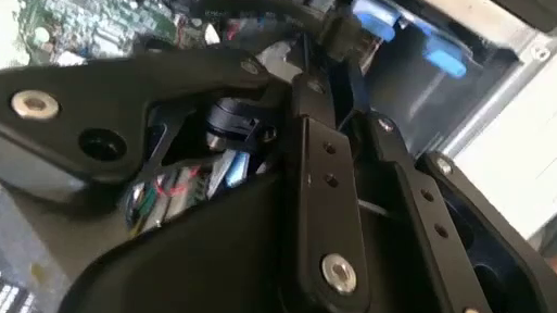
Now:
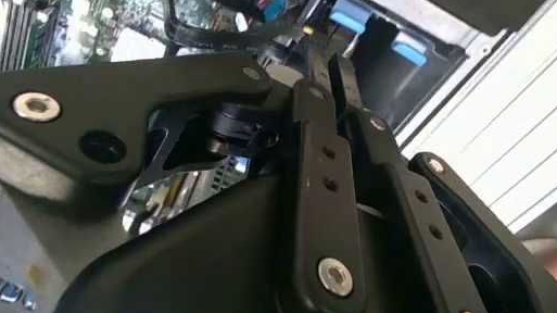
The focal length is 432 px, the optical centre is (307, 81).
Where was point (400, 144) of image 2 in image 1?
hidden
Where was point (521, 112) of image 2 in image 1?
[512, 128]
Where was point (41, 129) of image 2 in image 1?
on the gripper
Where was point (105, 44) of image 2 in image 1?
hidden
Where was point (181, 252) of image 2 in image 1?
on the gripper
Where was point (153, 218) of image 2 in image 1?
hidden
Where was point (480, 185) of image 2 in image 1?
hidden
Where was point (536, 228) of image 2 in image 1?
hidden
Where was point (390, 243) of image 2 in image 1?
on the gripper
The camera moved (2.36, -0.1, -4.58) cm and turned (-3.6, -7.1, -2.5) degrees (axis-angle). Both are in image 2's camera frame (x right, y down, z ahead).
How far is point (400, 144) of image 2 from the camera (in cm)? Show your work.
Same point in image 1: hidden, so can't triangulate
Estimated depth ≈ 21.7 cm
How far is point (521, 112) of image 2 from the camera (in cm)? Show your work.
Same point in image 1: (512, 128)
Lens distortion: small
Without the rotation = (512, 128) rotated by (3.6, 7.1, 2.5) degrees = (579, 114)
Parallax in x = 579 - 521 = 58 px
Pixels from centre = 579 - 307 = 272 px
Depth = (focal length * move right - pixels from centre * move ahead) / parallax = (432 * 2.36 - 272 * (-4.58)) / 58 = (1019.52 - (-1245.76)) / 58 = 2265.28 / 58 = 39.1 cm
